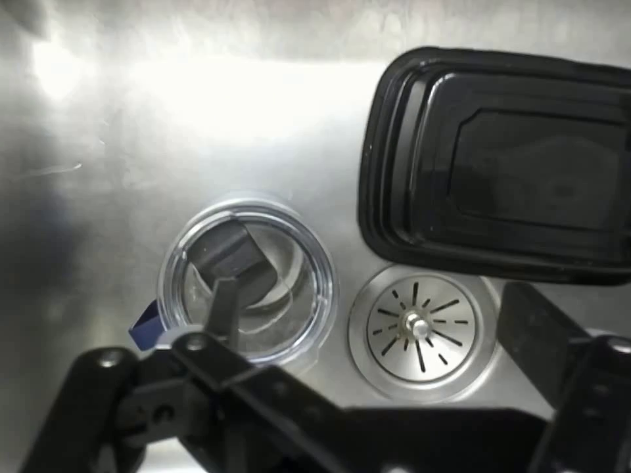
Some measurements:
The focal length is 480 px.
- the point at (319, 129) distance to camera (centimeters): 34.2
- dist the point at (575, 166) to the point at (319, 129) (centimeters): 16.4
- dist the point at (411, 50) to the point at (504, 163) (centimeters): 10.1
